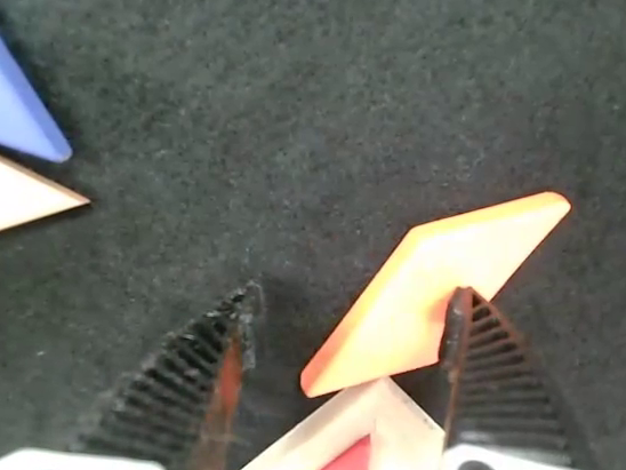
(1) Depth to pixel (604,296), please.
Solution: Approximately 5.4 inches.
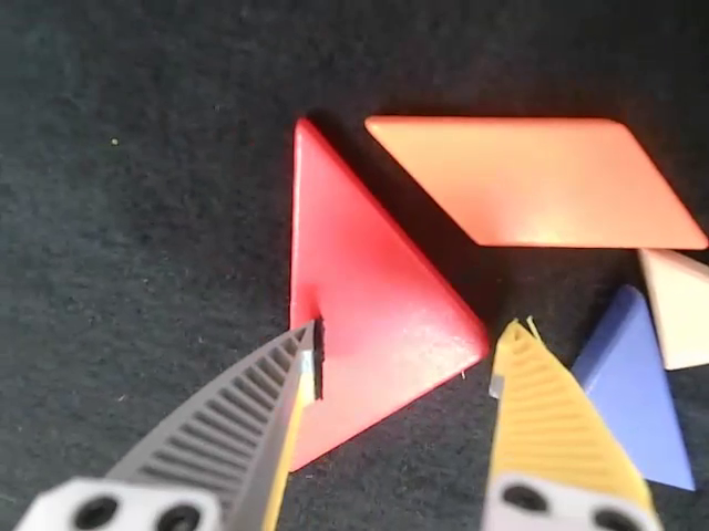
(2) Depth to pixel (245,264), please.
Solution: Approximately 5.1 inches.
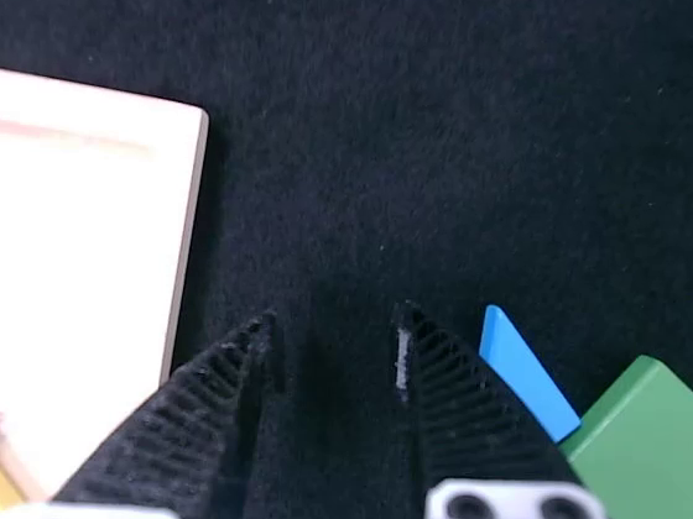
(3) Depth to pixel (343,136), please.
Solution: Approximately 5.4 inches.
